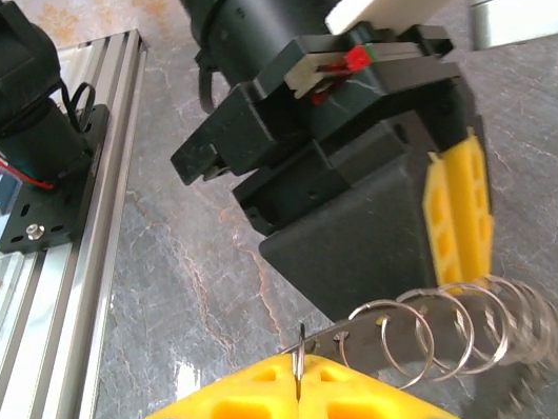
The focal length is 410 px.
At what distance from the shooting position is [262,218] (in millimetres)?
134

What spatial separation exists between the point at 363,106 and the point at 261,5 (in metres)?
0.05

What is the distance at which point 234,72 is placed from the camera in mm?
132

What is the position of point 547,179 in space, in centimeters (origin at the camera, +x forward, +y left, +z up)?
(28.3, -19.3, 2.2)

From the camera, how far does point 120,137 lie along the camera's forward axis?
439 millimetres

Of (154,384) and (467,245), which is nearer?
(467,245)

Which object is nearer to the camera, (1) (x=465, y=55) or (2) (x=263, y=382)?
(2) (x=263, y=382)

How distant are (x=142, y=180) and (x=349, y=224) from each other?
31.0 cm

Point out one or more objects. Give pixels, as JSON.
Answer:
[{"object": "keyring", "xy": [447, 330]}]

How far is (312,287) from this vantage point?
0.12 meters

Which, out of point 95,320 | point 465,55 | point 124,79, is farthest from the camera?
point 124,79

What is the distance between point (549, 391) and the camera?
195 millimetres

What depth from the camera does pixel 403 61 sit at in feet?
0.37

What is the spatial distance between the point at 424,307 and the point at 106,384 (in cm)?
22.4

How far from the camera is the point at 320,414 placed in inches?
2.56

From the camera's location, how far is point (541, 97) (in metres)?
0.34

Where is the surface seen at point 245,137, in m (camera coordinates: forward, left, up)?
(0.107, 0.008, 0.018)

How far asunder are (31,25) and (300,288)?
0.32m
